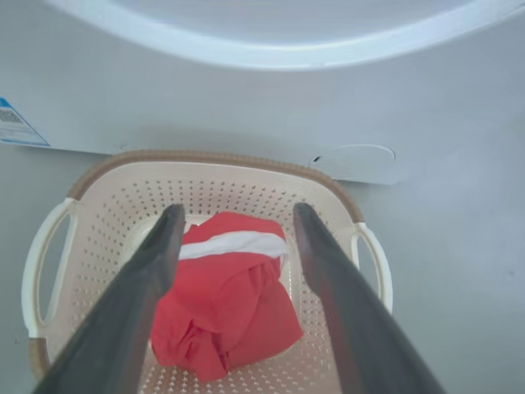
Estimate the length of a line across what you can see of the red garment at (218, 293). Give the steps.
True size ≈ 16.7 cm
Edge pixels: (205, 222), (232, 367)
Size in pixels = √((232 - 205)² + (367 - 222)²) = 147 px
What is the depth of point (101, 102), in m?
0.295
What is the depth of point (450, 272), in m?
0.473
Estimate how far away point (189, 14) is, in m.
0.218
